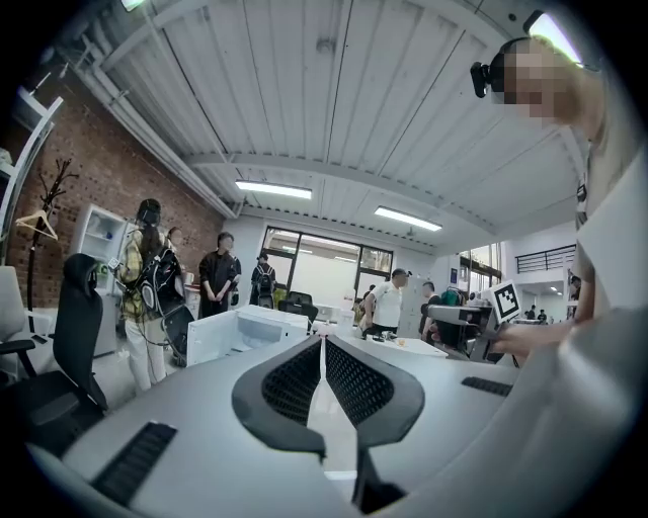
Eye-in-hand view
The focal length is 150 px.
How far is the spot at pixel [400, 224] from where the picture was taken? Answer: 3241mm
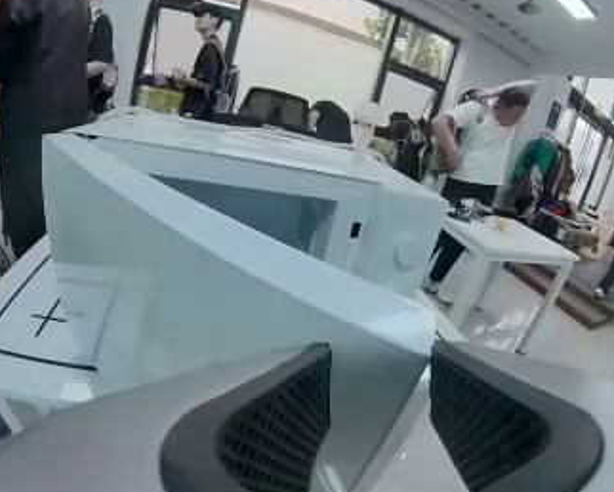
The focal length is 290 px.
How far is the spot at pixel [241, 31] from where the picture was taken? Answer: 2625mm
